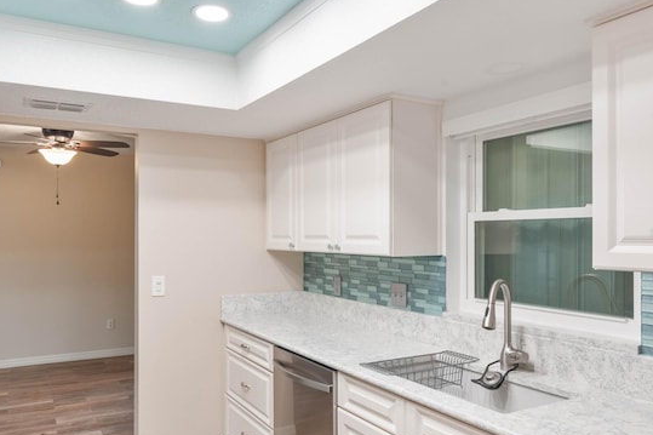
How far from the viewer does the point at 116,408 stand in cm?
425

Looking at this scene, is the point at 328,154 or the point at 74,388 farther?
the point at 74,388

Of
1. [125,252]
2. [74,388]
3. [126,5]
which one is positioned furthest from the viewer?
[125,252]

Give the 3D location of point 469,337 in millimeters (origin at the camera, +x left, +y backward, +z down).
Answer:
(-652, -2439, 549)

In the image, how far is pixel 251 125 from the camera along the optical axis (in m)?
3.20

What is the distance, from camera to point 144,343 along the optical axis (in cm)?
321

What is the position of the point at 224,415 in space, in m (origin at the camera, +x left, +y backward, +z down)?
(0.67, -3.45, 1.30)

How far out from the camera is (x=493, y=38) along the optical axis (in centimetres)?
180

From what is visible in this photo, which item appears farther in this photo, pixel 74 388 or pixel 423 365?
pixel 74 388

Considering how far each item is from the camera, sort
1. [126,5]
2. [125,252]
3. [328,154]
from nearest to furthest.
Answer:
[126,5]
[328,154]
[125,252]

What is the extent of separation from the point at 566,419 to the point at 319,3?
1.69 meters

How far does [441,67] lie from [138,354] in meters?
2.41

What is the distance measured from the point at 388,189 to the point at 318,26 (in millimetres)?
810

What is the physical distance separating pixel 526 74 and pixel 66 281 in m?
5.23

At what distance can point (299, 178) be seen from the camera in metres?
3.27

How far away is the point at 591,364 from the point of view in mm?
1940

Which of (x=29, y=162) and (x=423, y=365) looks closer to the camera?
(x=423, y=365)

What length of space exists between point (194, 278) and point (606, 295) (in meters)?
2.34

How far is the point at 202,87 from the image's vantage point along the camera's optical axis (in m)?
2.73

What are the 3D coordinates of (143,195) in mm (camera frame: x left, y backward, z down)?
(1128, -3234, -134)

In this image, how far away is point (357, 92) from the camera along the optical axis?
246 cm

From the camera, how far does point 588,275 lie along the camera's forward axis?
2133mm

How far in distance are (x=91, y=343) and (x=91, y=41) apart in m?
4.33
